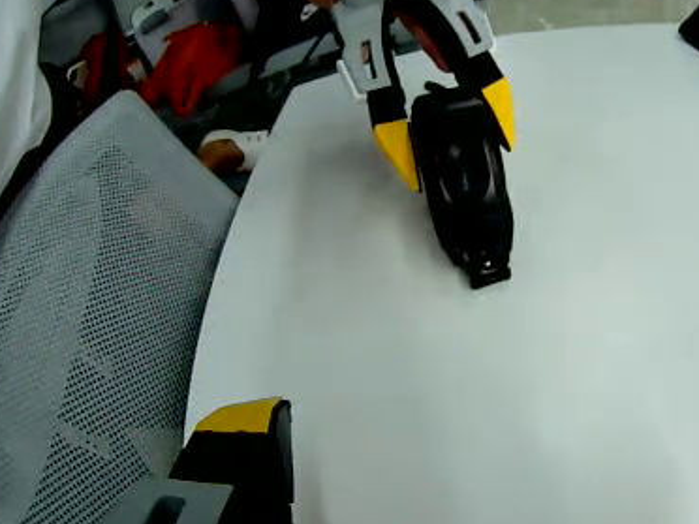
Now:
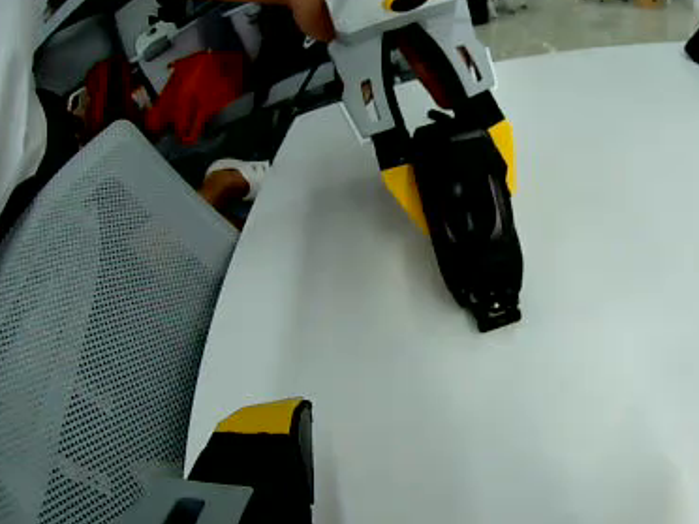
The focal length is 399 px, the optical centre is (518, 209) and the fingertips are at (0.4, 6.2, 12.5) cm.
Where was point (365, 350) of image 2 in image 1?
[360, 309]
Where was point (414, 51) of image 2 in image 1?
[414, 18]
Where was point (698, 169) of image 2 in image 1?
[686, 146]
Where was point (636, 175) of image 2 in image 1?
[626, 148]
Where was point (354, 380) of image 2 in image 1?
[349, 338]
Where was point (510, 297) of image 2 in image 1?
[501, 256]
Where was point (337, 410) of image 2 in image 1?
[332, 369]
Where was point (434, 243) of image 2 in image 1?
[430, 203]
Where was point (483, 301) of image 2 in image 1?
[476, 260]
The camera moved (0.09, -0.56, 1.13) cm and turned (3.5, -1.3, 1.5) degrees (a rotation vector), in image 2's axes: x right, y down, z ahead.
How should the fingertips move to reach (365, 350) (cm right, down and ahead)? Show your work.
In image 1: (360, 309)
Lens distortion: too large to triangulate
Estimated depth: about 20.0 cm
Right of the camera: about -8.5 cm
Down from the camera: about 7.8 cm
Offset = (right, down, depth) - fingertips = (-8.5, 7.8, 20.0) - (0.4, 6.2, 12.5) = (-8.9, 1.6, 7.5) cm
Between the fingers? no
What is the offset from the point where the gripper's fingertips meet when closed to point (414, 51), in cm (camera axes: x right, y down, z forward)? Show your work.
In image 1: (414, 18)
Lens distortion: too large to triangulate
Estimated depth: about 23.8 cm
Right of the camera: about -6.7 cm
Down from the camera: about -10.2 cm
Offset = (right, down, depth) - fingertips = (-6.7, -10.2, 23.8) - (0.4, 6.2, 12.5) = (-7.1, -16.4, 11.3) cm
Between the fingers? no
